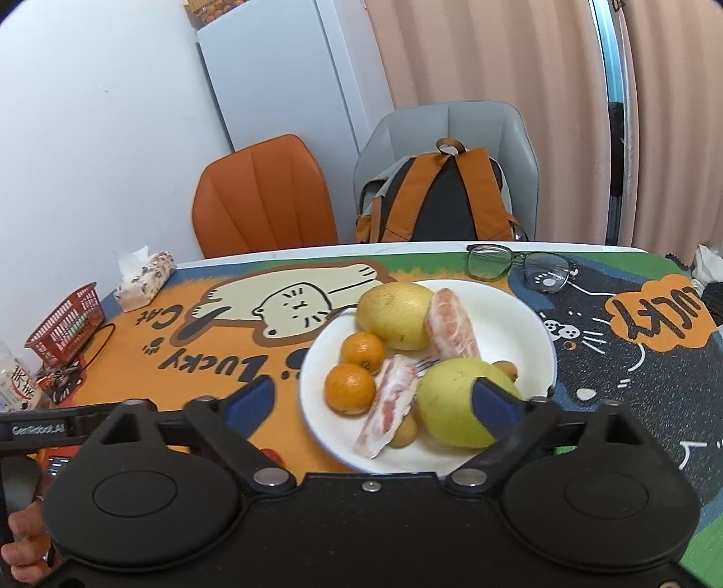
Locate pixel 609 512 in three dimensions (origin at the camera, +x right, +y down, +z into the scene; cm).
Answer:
(4.1, 3.7, 3.8)

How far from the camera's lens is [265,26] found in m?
0.79

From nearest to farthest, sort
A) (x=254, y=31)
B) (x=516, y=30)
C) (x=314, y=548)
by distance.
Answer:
(x=314, y=548)
(x=254, y=31)
(x=516, y=30)

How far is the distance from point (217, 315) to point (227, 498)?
46.3cm

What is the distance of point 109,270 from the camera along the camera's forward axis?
724 millimetres

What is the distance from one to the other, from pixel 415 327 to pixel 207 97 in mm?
1237

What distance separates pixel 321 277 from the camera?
477 mm

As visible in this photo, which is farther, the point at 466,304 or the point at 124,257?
the point at 124,257

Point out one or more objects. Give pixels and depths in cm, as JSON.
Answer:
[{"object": "white plate", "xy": [538, 335], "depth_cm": 24.6}]

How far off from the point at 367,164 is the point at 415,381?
708 millimetres

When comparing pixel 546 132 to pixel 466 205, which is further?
pixel 546 132

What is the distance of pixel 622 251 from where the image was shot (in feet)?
1.18

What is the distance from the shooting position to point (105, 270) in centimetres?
71.1

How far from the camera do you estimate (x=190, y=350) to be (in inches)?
16.07

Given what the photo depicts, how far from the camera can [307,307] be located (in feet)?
1.39

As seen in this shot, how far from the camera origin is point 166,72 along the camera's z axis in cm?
79.5

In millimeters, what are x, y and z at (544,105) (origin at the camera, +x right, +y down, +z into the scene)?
(712, -792, 1086)

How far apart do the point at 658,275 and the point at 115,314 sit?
96.8 cm
